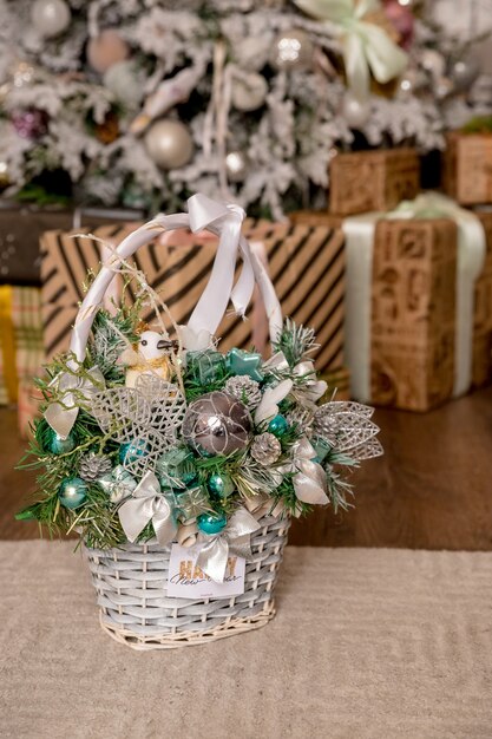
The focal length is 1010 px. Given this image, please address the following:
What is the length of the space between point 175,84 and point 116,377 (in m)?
1.39

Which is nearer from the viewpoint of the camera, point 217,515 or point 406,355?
point 217,515

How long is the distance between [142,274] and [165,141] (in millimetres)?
1357

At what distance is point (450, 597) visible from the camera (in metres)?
1.44

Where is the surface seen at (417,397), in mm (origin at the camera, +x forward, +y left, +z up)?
(2449, -414, -67)

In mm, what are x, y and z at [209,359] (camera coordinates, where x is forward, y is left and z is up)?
(1254, 45, 12)

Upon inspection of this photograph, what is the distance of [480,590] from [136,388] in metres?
0.61

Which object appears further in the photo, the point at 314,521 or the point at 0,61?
the point at 0,61

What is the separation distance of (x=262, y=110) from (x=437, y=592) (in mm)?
1566

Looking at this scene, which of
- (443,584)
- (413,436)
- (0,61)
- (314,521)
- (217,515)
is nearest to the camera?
(217,515)

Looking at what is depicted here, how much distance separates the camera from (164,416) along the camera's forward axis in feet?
3.92

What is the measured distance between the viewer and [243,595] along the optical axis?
4.29ft

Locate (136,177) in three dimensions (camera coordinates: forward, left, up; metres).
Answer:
(2.60, 0.28, 0.49)

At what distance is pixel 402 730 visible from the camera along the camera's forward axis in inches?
43.6

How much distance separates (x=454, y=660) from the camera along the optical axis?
126 centimetres

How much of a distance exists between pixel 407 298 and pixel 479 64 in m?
1.14

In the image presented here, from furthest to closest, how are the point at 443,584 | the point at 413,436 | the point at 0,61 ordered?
the point at 0,61 > the point at 413,436 > the point at 443,584

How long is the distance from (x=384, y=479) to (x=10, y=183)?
136cm

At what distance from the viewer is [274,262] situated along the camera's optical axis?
2.21m

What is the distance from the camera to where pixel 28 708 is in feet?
3.80

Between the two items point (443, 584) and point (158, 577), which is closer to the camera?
point (158, 577)

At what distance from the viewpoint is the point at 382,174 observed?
263 centimetres

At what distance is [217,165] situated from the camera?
2.55 metres
